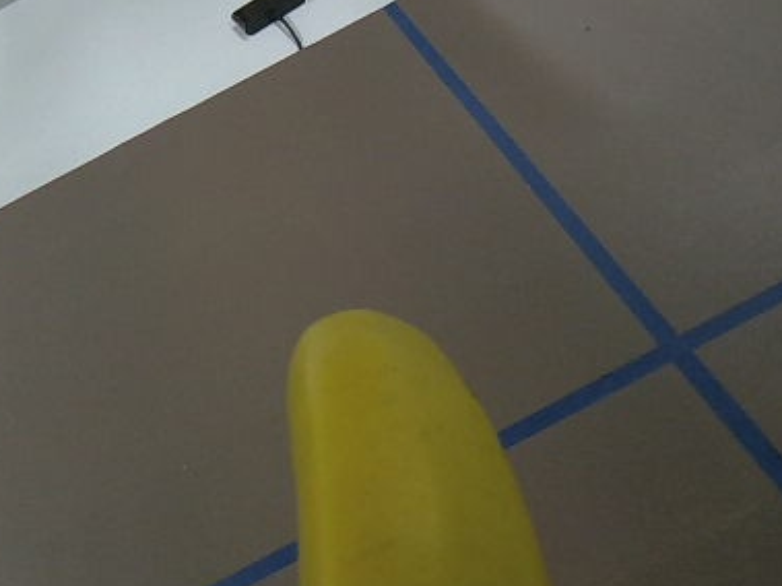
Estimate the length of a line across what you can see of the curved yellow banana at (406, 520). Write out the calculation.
Actual span ~ 3.6 cm
Edges: (300, 525), (527, 516)
Span in pixels = sqrt((527 - 300)**2 + (525 - 516)**2) = 227 px
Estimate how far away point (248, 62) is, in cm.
102.3
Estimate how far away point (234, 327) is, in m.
0.573
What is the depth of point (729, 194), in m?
0.469
